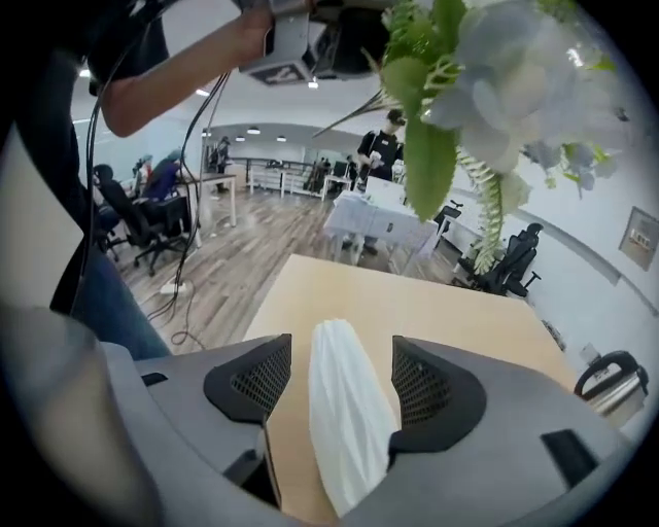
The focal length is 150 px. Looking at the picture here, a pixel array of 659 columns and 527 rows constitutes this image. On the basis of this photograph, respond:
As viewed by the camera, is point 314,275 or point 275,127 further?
point 275,127

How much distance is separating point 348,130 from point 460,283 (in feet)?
15.24

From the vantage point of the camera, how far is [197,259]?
4.551 feet

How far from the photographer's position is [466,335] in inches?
9.72

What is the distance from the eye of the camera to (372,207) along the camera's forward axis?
1.17 meters

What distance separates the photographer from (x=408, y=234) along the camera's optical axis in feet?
4.20

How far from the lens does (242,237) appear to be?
1939mm

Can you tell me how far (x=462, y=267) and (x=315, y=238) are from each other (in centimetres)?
196.0

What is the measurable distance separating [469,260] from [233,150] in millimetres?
6907

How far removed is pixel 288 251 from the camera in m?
1.84

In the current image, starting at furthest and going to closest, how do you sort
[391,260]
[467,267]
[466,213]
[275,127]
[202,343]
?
[275,127] > [466,213] > [391,260] > [467,267] > [202,343]

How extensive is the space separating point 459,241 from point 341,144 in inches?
161.52

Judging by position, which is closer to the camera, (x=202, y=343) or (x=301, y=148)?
(x=202, y=343)

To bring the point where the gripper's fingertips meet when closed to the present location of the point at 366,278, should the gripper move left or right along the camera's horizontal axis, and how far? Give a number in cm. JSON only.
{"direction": "right", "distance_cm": 7.2}

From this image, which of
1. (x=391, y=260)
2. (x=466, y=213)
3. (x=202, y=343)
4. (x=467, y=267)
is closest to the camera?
(x=202, y=343)

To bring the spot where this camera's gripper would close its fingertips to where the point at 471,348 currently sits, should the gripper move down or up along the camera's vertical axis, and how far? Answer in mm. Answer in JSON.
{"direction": "down", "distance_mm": 98}

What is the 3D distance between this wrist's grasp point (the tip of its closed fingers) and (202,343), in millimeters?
1181

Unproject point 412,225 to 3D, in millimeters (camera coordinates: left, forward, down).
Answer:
(-631, 1232, -349)

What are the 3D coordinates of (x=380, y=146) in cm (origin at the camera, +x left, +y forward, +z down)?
(-44.4, 136.9, -125.8)

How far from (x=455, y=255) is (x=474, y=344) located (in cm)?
352.1

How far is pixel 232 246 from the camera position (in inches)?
67.60

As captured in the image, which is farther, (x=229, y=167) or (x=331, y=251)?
(x=229, y=167)

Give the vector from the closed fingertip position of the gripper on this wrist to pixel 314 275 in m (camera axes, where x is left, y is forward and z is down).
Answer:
(0.043, 0.229, -0.035)

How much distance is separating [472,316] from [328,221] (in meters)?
1.18

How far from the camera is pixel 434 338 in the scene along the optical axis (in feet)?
0.78

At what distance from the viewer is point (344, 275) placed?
0.35 metres

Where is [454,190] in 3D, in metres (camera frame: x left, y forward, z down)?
(-3.060, 3.312, -2.003)
